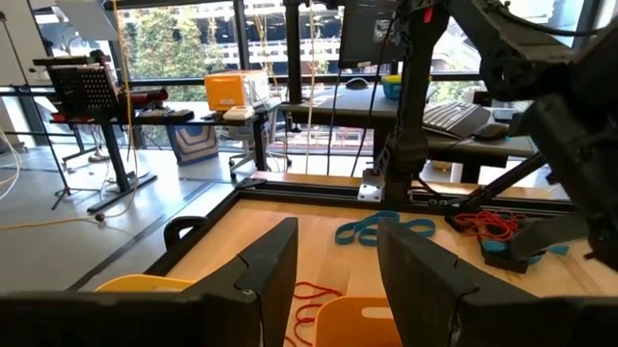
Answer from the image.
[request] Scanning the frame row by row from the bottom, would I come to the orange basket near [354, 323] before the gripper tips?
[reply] Yes.
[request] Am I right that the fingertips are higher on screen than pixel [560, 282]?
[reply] Yes.
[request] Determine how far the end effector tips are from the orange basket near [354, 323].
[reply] 265 mm.
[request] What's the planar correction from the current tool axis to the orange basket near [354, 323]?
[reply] 35 mm right and 206 mm down.
